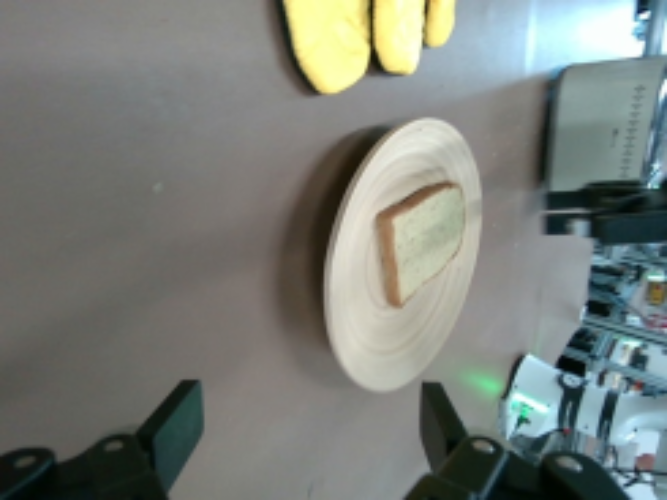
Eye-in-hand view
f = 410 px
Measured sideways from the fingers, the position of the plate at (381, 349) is 6.0 cm right.
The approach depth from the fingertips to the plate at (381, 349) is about 28.4 cm.
